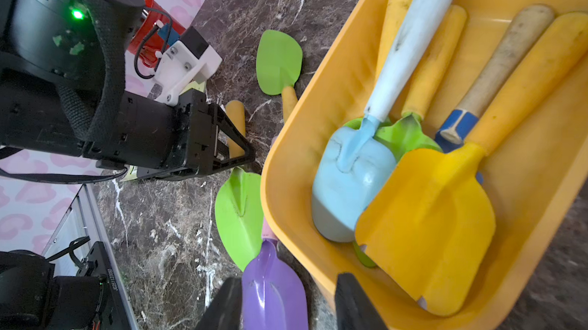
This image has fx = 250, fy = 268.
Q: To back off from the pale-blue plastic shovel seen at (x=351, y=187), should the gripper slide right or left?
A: Left.
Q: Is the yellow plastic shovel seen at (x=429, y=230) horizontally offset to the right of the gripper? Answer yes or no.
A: Yes.
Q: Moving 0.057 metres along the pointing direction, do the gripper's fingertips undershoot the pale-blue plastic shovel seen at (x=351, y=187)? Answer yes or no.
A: Yes.
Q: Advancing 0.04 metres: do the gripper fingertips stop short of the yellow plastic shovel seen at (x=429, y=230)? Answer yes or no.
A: Yes.
